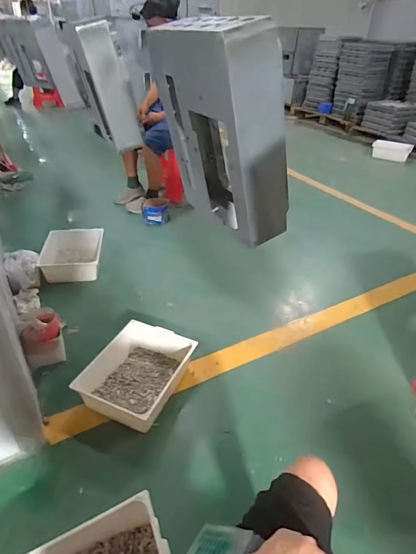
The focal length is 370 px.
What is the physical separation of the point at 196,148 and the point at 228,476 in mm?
901

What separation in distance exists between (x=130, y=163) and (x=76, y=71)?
605 mm

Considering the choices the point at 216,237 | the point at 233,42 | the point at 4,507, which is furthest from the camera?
the point at 216,237

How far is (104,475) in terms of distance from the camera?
1.01 meters

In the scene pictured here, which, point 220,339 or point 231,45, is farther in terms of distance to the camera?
point 220,339

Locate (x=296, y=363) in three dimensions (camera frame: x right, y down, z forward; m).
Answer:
(0.348, 0.337, 1.433)

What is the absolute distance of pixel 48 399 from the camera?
128.7 cm

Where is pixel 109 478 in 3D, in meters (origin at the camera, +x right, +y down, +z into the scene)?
(-0.272, 0.557, 1.011)

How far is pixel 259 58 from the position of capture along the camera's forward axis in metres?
0.66

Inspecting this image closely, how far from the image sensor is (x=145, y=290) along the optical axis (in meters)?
1.66

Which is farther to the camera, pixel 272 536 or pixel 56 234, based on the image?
pixel 56 234

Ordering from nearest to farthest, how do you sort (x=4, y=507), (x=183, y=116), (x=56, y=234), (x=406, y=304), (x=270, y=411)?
1. (x=183, y=116)
2. (x=4, y=507)
3. (x=270, y=411)
4. (x=406, y=304)
5. (x=56, y=234)

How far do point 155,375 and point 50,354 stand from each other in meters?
0.38

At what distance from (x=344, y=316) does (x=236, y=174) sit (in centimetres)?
101.4

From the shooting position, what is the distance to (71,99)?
6.969 feet

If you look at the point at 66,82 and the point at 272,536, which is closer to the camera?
the point at 272,536

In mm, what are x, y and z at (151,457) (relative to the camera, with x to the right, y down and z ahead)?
(-164, 528, 1069)

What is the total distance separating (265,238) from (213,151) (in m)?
0.33

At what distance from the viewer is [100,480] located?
3.303 feet

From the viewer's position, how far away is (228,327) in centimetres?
163.0

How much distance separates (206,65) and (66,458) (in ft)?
3.52

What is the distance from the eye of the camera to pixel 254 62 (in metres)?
0.66

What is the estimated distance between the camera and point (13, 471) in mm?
1034
